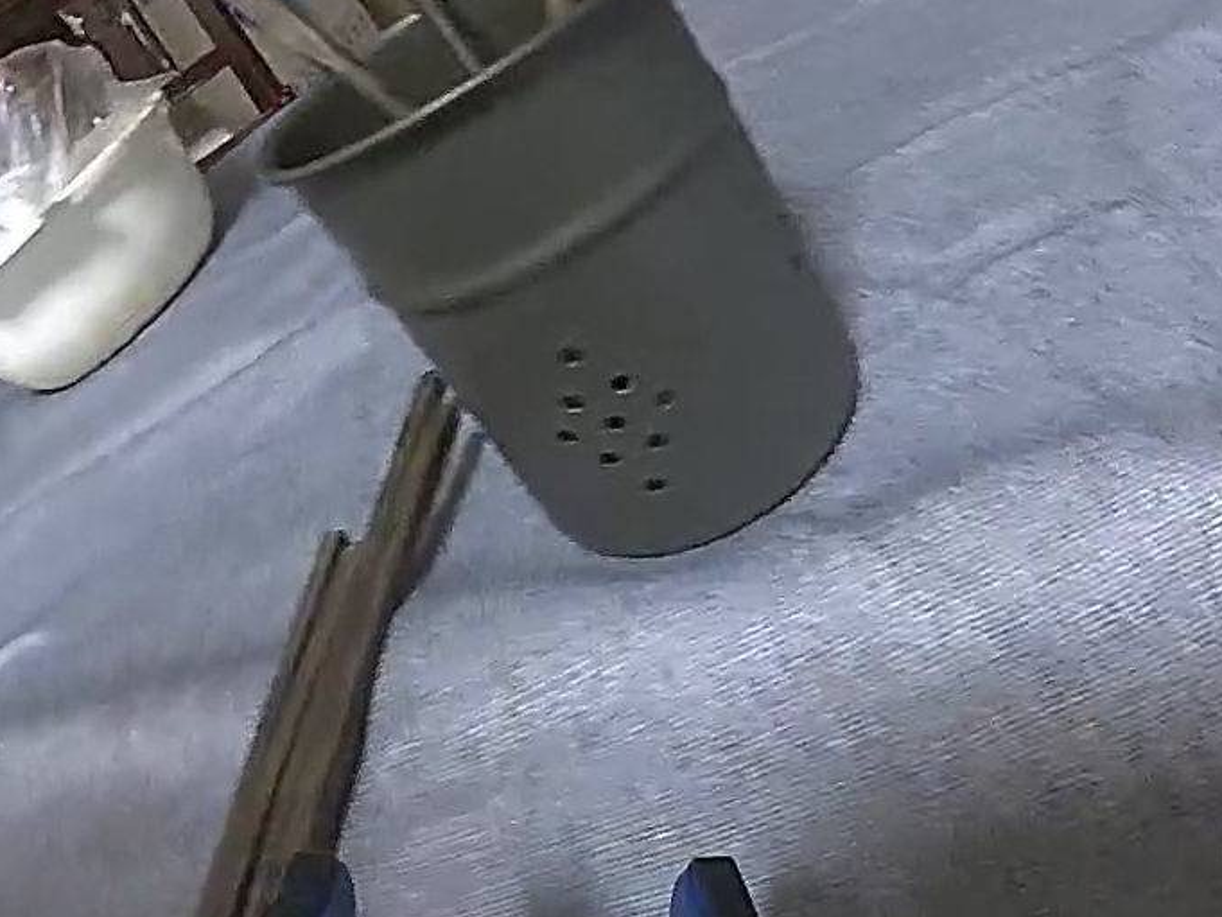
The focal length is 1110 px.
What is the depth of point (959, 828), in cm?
14.5
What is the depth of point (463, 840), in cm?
19.5
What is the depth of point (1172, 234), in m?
0.19
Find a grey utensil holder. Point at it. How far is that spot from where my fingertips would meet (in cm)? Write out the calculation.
Where the fingertips would meet: pixel (507, 894), depth ≈ 12.9 cm
Grey utensil holder: pixel (576, 228), depth ≈ 16.5 cm
Ahead = object depth − fingertip depth = 16.5 − 12.9 = 3.6 cm
Right of the fingertips ≈ 1.1 cm
Down from the fingertips ≈ -9.3 cm
Total distance = √(ahead² + right² + down²) = √(3.6² + 1.1² + (-9.3)²) = 10.0 cm
